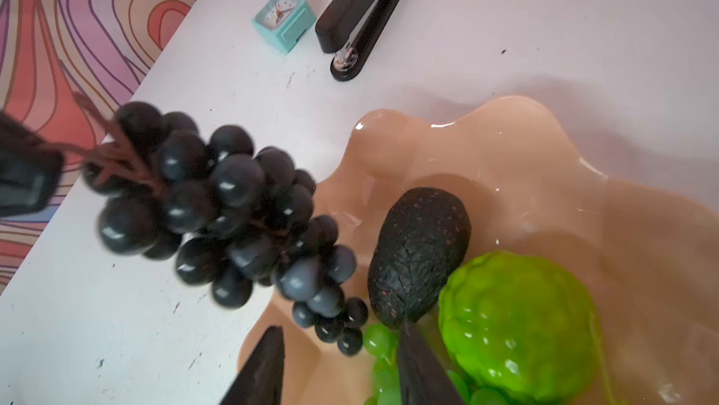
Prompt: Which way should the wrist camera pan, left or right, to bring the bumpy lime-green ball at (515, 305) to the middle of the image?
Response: right

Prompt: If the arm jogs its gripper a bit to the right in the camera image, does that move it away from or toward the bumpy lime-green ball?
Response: toward

